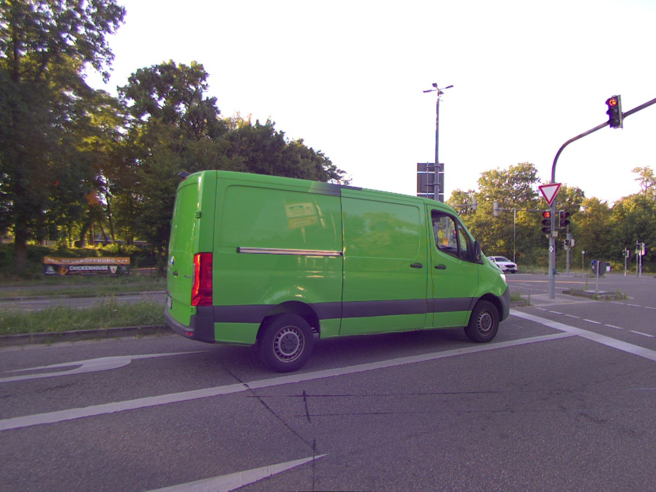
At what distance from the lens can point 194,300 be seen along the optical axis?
14.5 ft

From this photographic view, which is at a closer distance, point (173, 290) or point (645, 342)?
point (173, 290)

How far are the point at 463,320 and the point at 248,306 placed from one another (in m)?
3.71

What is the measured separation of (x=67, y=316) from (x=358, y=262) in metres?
5.04

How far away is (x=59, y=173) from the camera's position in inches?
796

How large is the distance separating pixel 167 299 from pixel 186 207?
1.44 metres

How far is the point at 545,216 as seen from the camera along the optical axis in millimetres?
76230

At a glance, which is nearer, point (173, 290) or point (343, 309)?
point (173, 290)

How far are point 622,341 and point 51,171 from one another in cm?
2340

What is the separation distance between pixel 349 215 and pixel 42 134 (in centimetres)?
1818

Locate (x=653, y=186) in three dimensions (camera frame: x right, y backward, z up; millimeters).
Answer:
(63606, -78507, 11185)

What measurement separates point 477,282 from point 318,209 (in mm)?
3158

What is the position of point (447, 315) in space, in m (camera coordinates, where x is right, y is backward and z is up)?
(1.90, -6.38, -1.05)

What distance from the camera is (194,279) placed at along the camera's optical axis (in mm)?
4448

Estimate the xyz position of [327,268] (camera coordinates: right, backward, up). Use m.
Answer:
(-0.01, -5.22, -0.28)

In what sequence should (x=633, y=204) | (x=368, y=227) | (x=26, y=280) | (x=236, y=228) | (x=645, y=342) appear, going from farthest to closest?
(x=633, y=204) > (x=26, y=280) > (x=645, y=342) > (x=368, y=227) > (x=236, y=228)

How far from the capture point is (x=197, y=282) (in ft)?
14.4

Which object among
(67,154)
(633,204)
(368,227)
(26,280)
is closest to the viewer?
(368,227)

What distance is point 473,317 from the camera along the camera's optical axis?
6563 millimetres

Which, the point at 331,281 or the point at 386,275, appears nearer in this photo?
the point at 331,281

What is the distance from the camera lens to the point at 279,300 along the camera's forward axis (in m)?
5.06

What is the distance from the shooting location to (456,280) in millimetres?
6462

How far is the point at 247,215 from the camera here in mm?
4720
